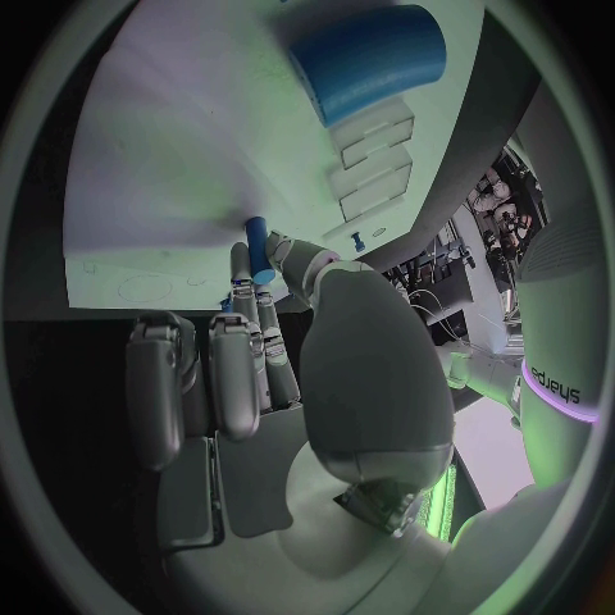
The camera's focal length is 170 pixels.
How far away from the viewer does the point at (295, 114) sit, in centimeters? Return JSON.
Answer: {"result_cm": 7.1}
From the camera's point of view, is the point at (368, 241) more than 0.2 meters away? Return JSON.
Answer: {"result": true}
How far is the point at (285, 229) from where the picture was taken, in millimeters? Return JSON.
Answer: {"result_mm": 168}
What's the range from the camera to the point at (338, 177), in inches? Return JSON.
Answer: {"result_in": 4.5}
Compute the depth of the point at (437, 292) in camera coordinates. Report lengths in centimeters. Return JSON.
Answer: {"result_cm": 122.8}
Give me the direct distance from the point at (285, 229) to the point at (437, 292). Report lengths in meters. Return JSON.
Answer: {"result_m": 1.593}
